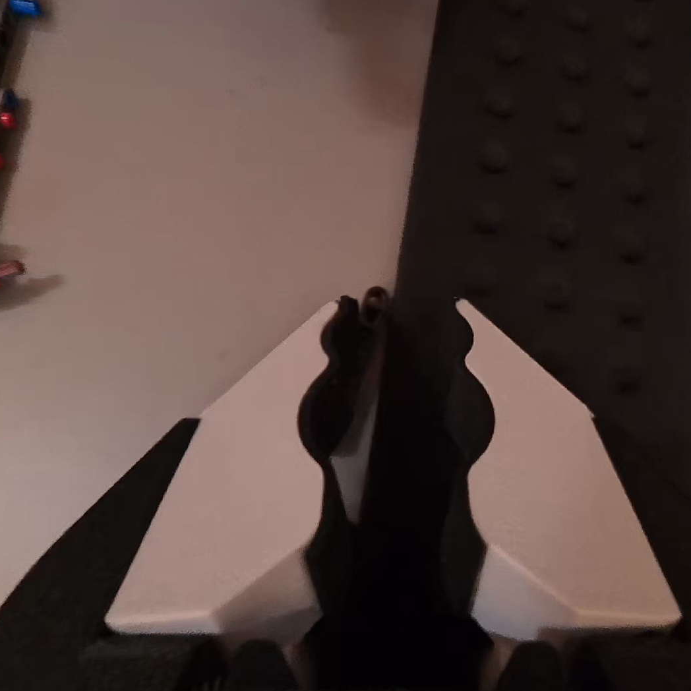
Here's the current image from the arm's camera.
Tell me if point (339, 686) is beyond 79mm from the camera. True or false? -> True.
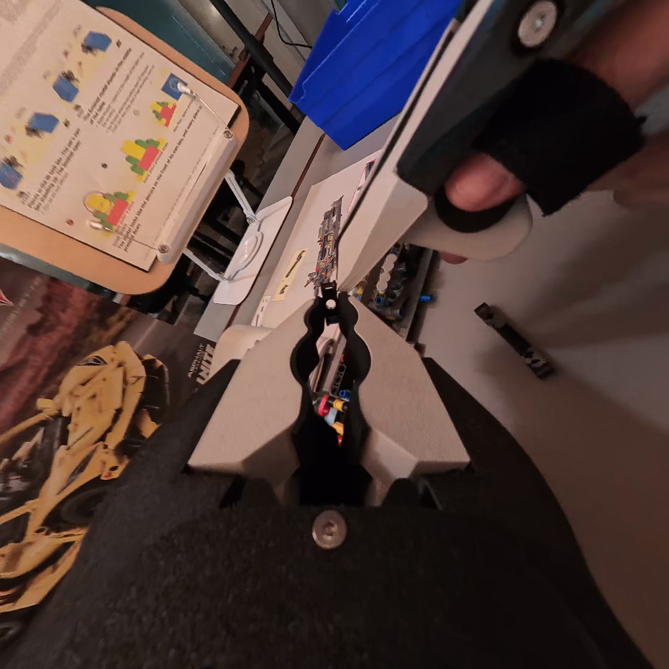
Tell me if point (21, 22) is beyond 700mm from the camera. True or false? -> False.
